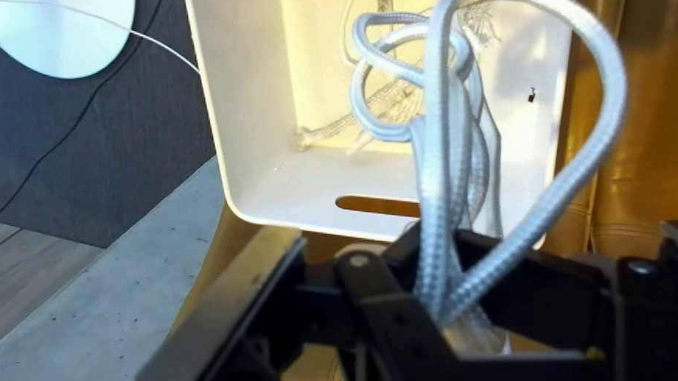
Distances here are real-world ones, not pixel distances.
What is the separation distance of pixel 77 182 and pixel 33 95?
289 millimetres

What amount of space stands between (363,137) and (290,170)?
90 millimetres

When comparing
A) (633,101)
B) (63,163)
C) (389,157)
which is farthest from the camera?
(63,163)

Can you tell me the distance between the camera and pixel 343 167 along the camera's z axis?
23.64 inches

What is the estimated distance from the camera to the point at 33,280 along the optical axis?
1598 mm

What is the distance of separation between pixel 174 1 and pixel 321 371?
1.16 metres

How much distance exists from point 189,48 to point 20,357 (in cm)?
93.9

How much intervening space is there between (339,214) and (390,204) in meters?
0.06

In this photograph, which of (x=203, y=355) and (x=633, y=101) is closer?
(x=203, y=355)

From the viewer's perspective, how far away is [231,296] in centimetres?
11.1

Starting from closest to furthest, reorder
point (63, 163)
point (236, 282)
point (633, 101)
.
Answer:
1. point (236, 282)
2. point (633, 101)
3. point (63, 163)

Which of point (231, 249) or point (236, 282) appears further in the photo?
point (231, 249)

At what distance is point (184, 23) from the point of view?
1.37 metres

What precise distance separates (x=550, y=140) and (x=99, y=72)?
4.641ft

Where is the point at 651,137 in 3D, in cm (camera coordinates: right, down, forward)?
(30.4, -5.2, 52.4)

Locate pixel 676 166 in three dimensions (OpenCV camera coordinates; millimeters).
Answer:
(333, -24, 530)

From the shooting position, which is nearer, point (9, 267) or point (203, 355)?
point (203, 355)

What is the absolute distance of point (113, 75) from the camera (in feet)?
4.90

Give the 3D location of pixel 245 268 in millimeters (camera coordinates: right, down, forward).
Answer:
(-21, 18, 123)

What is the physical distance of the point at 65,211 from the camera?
1.77 meters

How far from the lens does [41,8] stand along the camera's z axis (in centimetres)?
146.8

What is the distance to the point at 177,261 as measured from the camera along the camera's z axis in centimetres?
80.4

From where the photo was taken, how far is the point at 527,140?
552 millimetres
